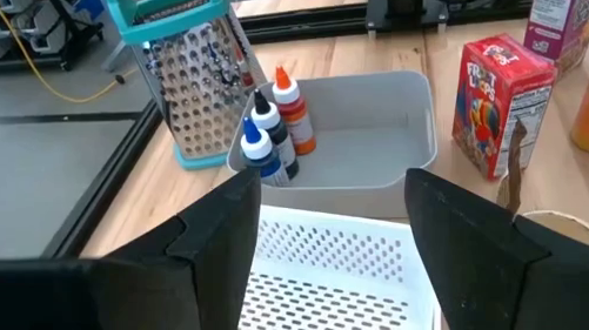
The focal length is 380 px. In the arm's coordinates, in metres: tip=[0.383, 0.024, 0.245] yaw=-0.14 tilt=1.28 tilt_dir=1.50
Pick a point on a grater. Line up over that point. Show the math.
Grater: at (181, 31)
Going straight down, the gripper lands: below the picture
Gap right in the picture ≈ -0.144 m
Gap up in the picture ≈ 0.286 m
Picture right, in the arm's axes = (cos(yaw), sin(yaw)) = (cos(-0.14), sin(-0.14)) = (0.990, -0.140)
Picture up, in the arm's axes = (-sin(yaw), cos(yaw)) = (0.140, 0.990)
Move = gap right × picture right + gap up × picture up = -0.144 × (0.990, -0.140) + 0.286 × (0.140, 0.990) = (-0.103, 0.303) m
Target = tip + move = (0.383, 0.024) + (-0.103, 0.303) = (0.280, 0.327) m
Length of the move = √((-0.103)² + 0.303²) = 0.320 m
Lined up before moving (within 0.02 m)? 0.320 ≥ 0.02, so no
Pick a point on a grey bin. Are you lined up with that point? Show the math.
Grey bin: at (372, 108)
Going straight down, the gripper lands: below the picture
Gap right in the picture ≈ 0.035 m
Gap up in the picture ≈ 0.292 m
Picture right, in the arm's axes = (cos(yaw), sin(yaw)) = (cos(-0.14), sin(-0.14)) = (0.990, -0.140)
Picture up, in the arm's axes = (-sin(yaw), cos(yaw)) = (0.140, 0.990)
Move = gap right × picture right + gap up × picture up = 0.035 × (0.990, -0.140) + 0.292 × (0.140, 0.990) = (0.076, 0.284) m
Target = tip + move = (0.383, 0.024) + (0.076, 0.284) = (0.459, 0.308) m
Length of the move = √(0.076² + 0.284²) = 0.294 m
Lined up (within 0.02 m)? 0.294 ≥ 0.02, so no
